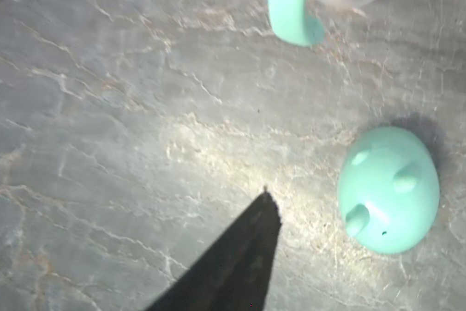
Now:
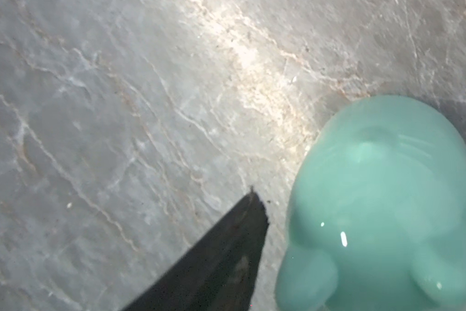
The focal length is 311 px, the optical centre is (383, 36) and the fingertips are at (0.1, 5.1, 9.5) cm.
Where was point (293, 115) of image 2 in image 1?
[319, 169]
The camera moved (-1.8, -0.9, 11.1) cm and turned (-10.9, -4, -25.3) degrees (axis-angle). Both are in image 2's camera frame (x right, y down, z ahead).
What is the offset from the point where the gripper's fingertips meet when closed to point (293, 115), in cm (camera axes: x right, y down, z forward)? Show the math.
In image 1: (319, 169)
Lens distortion: small, but non-square pixels can throw off triangulation
Depth ≈ 12.6 cm
Right of the camera ≈ -3.7 cm
Down from the camera ≈ 3.0 cm
Offset = (right, down, depth) − fingertips = (-3.7, 3.0, 12.6) − (0.1, 5.1, 9.5) = (-3.8, -2.1, 3.1) cm
Between the fingers? no
